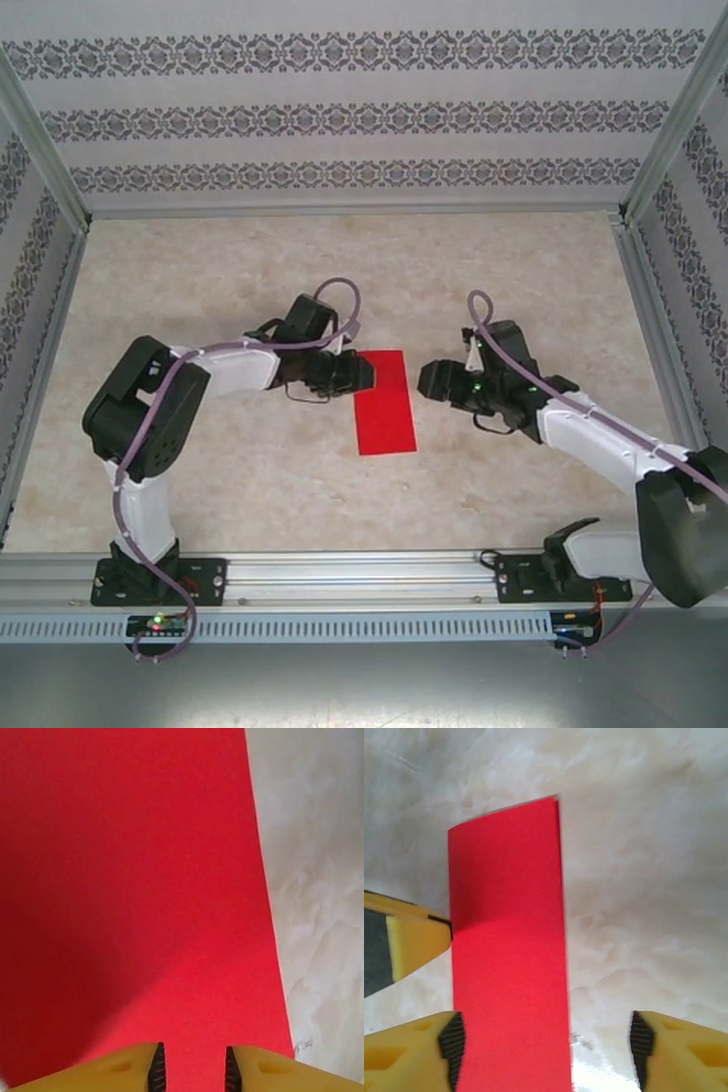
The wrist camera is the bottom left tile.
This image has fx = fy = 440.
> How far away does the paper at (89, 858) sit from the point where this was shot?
10.1 cm
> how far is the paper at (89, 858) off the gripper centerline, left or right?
left 2.5 cm
